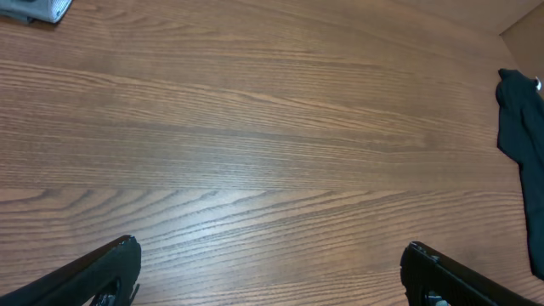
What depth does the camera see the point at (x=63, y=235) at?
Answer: 0.284 m
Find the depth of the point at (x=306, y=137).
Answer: 0.449 m
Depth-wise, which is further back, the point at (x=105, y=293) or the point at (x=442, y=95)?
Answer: The point at (x=442, y=95)
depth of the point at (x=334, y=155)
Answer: 0.454 m
